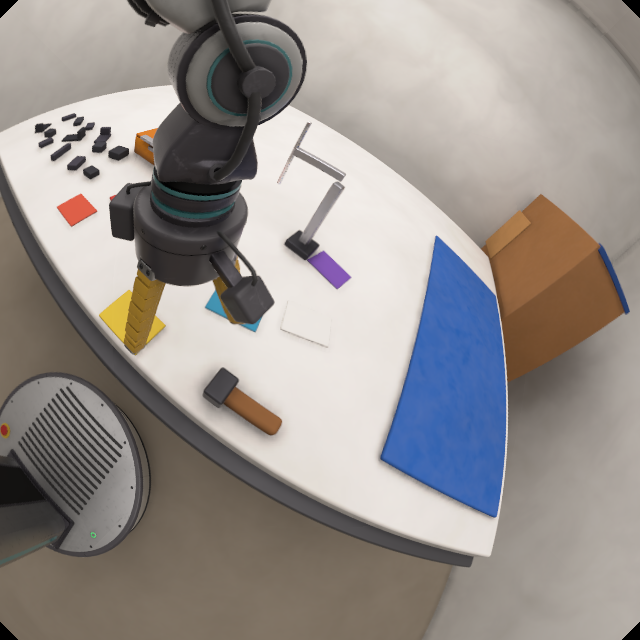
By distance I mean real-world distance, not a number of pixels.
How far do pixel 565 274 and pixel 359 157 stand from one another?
43.37 inches

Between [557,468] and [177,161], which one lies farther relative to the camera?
[557,468]

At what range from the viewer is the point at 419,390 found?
489 millimetres

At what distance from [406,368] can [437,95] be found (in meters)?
1.748

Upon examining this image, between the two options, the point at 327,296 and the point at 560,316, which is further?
the point at 560,316

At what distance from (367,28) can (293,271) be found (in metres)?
1.919

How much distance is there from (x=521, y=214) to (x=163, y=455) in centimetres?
227.3

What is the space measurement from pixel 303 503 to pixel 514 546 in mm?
1447

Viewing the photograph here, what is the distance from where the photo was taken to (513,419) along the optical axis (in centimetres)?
141.5

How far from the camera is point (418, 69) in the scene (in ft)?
3.493

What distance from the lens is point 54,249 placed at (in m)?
0.282

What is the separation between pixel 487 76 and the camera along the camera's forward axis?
35.26 inches

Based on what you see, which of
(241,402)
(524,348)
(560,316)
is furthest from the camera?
(524,348)

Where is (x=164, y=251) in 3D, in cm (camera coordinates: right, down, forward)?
(-10.0, -4.4, 14.7)

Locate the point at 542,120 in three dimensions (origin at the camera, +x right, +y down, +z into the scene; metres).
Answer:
(1.403, -1.258, 0.895)

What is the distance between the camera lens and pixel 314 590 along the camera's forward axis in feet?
2.251

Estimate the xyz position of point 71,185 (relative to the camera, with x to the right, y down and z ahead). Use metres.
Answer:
(-0.551, -0.298, 0.346)

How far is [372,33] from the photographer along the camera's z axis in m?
0.977

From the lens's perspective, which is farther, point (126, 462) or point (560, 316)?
point (560, 316)

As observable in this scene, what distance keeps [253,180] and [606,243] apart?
2362 mm

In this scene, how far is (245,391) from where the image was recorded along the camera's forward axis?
351mm

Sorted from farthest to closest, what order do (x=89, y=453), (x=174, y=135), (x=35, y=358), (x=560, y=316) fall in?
1. (x=560, y=316)
2. (x=35, y=358)
3. (x=89, y=453)
4. (x=174, y=135)

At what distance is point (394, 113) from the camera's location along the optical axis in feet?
4.415
